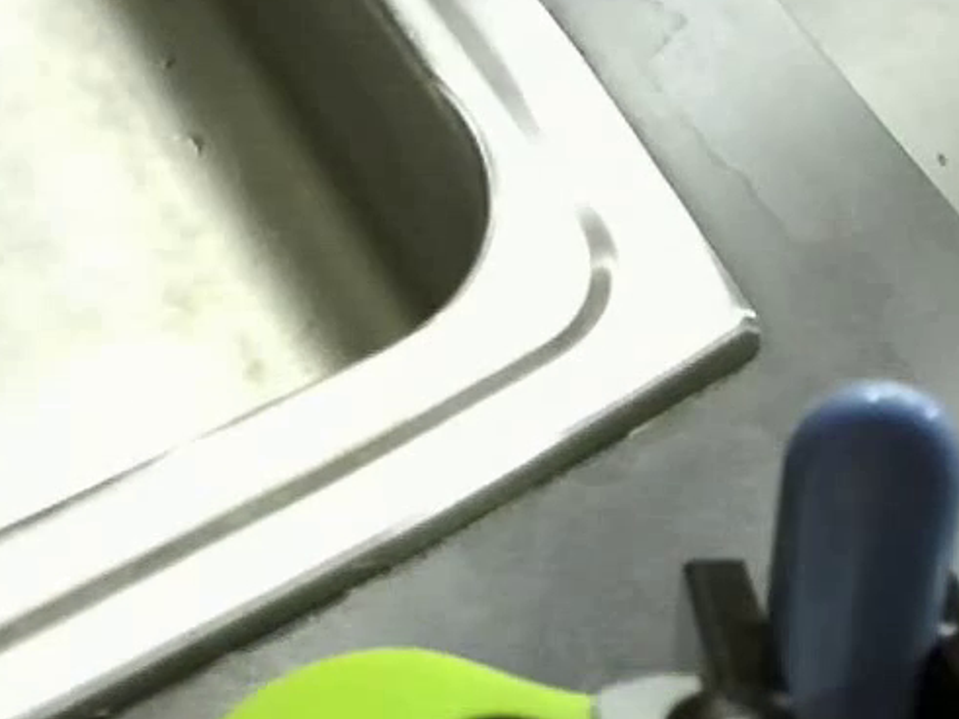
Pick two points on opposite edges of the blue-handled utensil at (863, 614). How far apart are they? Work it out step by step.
True size ≈ 1.8 cm
Edge pixels: (768, 601), (943, 625)
Size in the image = sqrt((943 - 768)^2 + (625 - 601)^2) = 177 px
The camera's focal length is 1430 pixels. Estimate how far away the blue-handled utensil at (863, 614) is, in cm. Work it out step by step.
Depth = focal length * true size / size in the image = 1430 * 1.8 / 177 = 14.5 cm
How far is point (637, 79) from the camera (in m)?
0.362
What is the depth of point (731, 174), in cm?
35.3
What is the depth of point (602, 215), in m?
0.340
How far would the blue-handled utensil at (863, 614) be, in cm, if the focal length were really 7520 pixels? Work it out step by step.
Depth = focal length * true size / size in the image = 7520 * 1.8 / 177 = 76.5 cm
